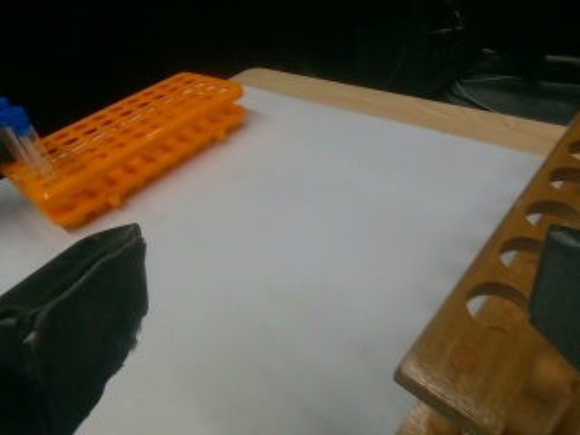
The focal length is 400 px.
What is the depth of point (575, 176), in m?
0.198
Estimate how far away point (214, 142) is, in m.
0.456
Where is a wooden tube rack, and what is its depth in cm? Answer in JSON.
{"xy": [493, 383], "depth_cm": 12.5}
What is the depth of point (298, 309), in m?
0.262
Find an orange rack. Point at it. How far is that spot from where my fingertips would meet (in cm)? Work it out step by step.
Where the fingertips would meet: at (327, 239), depth ≈ 11.2 cm
Orange rack: at (133, 140), depth ≈ 38.4 cm
Forward = object depth − fingertip depth = 38.4 − 11.2 = 27.2 cm
Right of the fingertips ≈ -16.8 cm
Down from the fingertips ≈ -8.1 cm
Total distance = √(forward² + right² + down²) = √(27.2² + (-16.8)² + (-8.1)²) = 33.0 cm
